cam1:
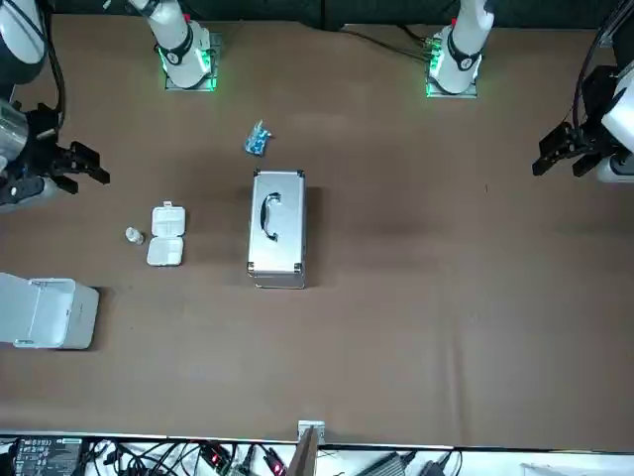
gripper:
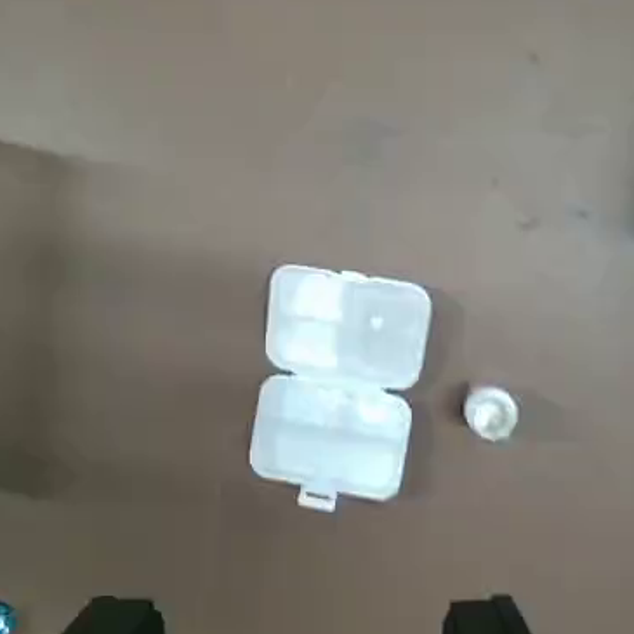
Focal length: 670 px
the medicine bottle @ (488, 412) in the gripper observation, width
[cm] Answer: 3.7cm
